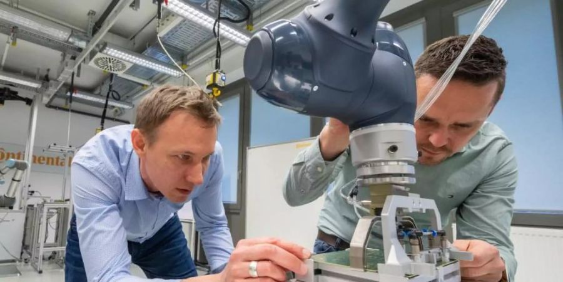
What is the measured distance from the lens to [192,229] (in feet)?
14.5

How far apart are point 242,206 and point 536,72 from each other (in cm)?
335

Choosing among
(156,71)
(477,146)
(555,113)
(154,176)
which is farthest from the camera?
(156,71)

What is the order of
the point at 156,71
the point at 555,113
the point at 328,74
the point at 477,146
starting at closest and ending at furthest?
1. the point at 328,74
2. the point at 477,146
3. the point at 555,113
4. the point at 156,71

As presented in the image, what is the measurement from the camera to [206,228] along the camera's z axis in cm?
136

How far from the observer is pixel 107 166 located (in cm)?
106

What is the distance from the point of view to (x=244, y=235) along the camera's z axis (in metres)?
4.03

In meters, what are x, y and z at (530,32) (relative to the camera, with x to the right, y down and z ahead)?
(1.69, -0.74, 2.19)

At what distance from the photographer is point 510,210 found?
817 millimetres

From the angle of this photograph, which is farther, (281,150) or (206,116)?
(281,150)

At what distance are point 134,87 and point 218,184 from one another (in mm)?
4769

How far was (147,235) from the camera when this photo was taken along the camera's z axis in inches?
52.8

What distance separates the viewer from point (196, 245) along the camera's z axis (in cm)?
452

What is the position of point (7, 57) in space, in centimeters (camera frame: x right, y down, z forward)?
(-408, -123, 479)

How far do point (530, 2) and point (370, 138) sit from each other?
254 cm

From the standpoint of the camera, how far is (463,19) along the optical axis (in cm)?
255

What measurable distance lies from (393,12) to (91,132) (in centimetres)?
609

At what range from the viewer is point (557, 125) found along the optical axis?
2014mm

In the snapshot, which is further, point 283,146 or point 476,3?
point 283,146

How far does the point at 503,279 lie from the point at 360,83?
1.69ft

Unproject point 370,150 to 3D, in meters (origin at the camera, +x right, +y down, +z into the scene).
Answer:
(0.13, 0.01, 0.45)

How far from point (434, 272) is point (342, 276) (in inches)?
4.4

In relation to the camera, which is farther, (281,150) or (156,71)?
(156,71)
